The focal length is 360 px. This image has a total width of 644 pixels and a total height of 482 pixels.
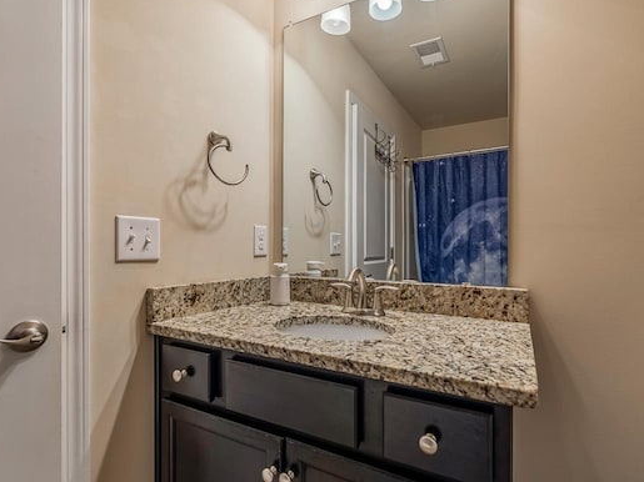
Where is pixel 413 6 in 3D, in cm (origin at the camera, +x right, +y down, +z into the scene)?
(31, -80, 125)

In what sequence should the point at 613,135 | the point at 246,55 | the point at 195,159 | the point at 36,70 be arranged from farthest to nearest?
the point at 246,55 > the point at 195,159 > the point at 613,135 > the point at 36,70

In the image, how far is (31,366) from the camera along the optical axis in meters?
0.75

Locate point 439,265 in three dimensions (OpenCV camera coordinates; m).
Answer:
(0.39, 0.08, 1.20)

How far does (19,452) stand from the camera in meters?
0.74

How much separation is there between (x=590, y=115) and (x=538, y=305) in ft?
1.77

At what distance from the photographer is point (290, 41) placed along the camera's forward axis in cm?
151

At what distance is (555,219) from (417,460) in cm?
77

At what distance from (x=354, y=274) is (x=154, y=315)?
2.08ft

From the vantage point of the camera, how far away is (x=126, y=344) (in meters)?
0.99

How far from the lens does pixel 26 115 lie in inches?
29.5

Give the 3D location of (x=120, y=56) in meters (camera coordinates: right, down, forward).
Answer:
(-0.54, -0.49, 0.98)

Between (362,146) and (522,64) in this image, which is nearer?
(522,64)

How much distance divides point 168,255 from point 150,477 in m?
0.63

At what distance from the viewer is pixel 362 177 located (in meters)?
1.39

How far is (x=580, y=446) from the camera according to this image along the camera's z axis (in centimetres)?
97

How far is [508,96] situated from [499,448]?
0.97 m

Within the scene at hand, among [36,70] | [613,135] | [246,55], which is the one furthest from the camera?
[246,55]

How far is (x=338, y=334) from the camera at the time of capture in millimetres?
1145

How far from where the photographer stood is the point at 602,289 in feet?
3.14

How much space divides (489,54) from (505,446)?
109cm

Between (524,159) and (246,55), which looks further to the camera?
(246,55)

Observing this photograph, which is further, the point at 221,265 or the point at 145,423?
the point at 221,265
